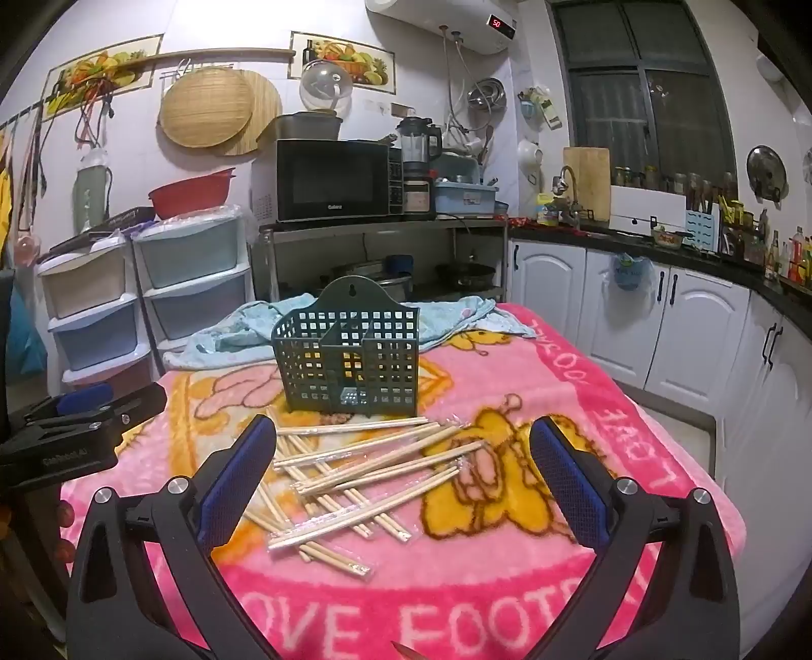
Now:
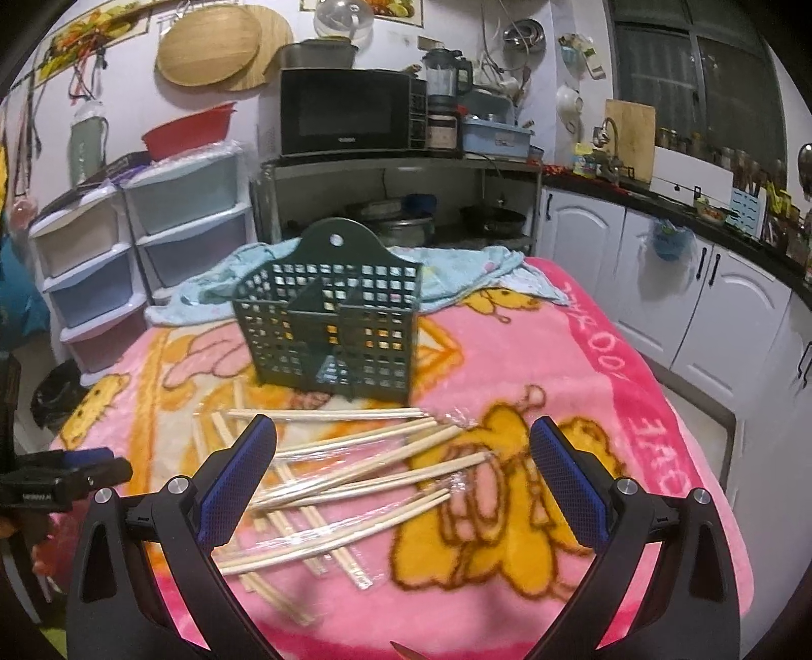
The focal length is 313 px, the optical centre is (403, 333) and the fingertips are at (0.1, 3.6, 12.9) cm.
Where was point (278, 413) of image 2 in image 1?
[311, 428]
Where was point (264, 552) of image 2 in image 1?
[316, 524]
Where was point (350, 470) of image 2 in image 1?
[377, 460]
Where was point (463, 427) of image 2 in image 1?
[460, 427]
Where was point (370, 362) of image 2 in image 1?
[385, 384]
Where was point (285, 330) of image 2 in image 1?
[317, 361]
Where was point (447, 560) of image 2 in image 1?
[465, 515]
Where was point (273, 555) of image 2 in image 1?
[324, 526]
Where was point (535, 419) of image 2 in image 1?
[519, 418]
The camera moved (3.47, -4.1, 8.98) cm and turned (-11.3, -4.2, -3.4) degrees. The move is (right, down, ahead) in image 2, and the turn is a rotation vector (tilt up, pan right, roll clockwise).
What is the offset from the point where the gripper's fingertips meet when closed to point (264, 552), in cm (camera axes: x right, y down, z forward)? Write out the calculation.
Same point in image 1: (316, 524)
Lens distortion: too large to triangulate
Estimated depth ≈ 16.0 cm
Right of the camera ≈ -9.6 cm
Down from the camera ≈ 15.1 cm
From the fingertips = (right, down, depth) − fingertips = (-9.6, 15.1, 16.0) − (0.1, 3.6, 12.9) = (-9.7, 11.5, 3.1) cm
Between the fingers? no
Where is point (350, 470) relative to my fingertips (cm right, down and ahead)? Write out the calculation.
Same point in image 1: (377, 460)
Lens distortion: small
Without the rotation = (377, 460) rotated by (11.3, 4.2, 3.4) degrees = (396, 391)
Shift in y = 391 − 470 = -79 px
Pixels from centre = 391 − 333 = 58 px
Depth = (focal length × move down − pixels from centre × move ahead) / shift = (313 × (-4.1) − 58 × 8.98) / (-79) = (-1283.3 − 520.84) / (-79) = -1804.14 / (-79) = 22.8 cm
Right of the camera ≈ -4.1 cm
Down from the camera ≈ 10.8 cm
From the fingertips = (right, down, depth) − fingertips = (-4.1, 10.8, 22.8) − (0.1, 3.6, 12.9) = (-4.2, 7.2, 9.9) cm
Between the fingers? no
